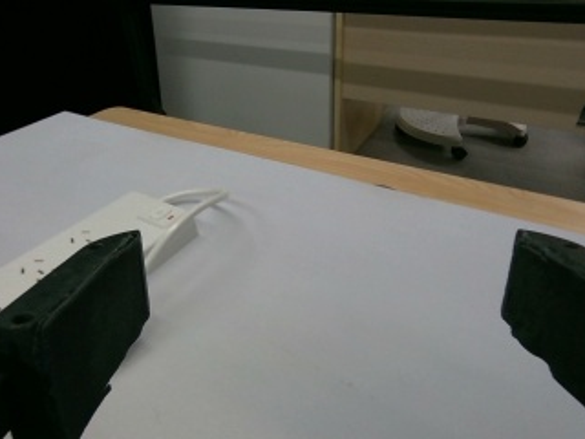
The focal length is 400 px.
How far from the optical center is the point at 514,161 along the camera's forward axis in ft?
5.614

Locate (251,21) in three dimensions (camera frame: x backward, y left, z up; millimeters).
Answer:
(-1454, 152, 730)

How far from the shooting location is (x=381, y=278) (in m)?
0.323

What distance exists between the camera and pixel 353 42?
1389 millimetres

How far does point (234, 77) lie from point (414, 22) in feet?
2.329

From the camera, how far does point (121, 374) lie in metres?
0.258

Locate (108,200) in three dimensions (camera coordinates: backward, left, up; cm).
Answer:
(-43.3, 20.1, 2.1)

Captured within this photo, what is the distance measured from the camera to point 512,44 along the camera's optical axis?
1.198 meters

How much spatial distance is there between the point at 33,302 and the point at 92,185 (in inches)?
17.56

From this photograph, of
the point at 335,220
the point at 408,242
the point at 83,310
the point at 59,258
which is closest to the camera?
the point at 83,310

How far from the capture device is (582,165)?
166.6cm

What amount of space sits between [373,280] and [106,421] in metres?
0.209

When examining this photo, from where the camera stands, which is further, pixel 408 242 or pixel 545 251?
pixel 408 242

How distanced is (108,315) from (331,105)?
154.2cm

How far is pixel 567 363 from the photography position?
0.076 m

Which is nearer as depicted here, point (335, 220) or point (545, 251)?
point (545, 251)

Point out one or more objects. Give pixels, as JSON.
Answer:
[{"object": "strip", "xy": [41, 275]}]

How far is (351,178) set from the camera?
0.492 meters
